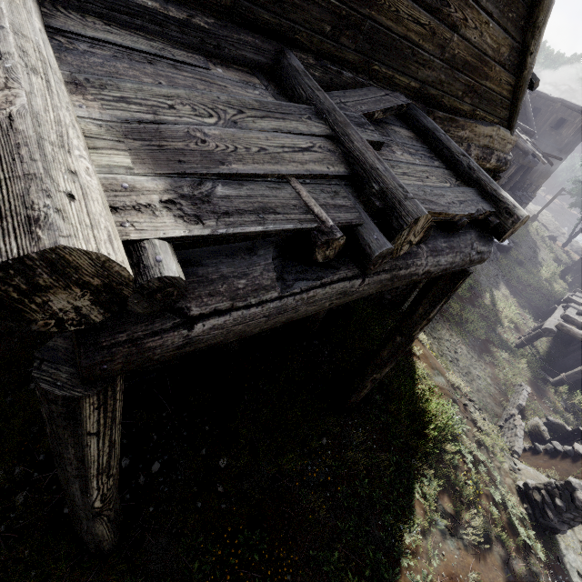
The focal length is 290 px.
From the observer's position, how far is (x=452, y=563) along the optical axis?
5070mm

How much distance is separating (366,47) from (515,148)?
25.9 m

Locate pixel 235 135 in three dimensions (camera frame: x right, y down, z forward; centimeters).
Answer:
(-36, -103, 193)

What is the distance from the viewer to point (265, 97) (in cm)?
260

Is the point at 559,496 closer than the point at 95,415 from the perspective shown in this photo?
No

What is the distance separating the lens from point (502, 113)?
19.1ft

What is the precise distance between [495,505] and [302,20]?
351 inches

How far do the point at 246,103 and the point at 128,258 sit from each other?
5.43 feet

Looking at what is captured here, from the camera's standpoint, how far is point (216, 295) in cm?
158

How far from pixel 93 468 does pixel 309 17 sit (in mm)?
4352

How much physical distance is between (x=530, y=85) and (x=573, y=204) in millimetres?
40376

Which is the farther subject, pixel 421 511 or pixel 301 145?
pixel 421 511

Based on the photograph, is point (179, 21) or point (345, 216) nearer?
point (345, 216)

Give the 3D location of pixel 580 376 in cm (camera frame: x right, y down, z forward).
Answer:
(1409, 414, 1416)

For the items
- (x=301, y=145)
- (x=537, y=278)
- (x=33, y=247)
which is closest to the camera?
(x=33, y=247)

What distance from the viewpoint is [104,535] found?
3209 mm

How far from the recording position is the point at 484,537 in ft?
18.3

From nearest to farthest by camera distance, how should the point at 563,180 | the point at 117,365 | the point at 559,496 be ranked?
1. the point at 117,365
2. the point at 559,496
3. the point at 563,180

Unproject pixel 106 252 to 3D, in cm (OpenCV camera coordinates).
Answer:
(-65, -14, 103)

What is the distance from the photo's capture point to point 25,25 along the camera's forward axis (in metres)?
1.50

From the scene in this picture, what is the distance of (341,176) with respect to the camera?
2.33 m

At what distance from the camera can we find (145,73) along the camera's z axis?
6.52ft

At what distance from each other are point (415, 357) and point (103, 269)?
8.83 m
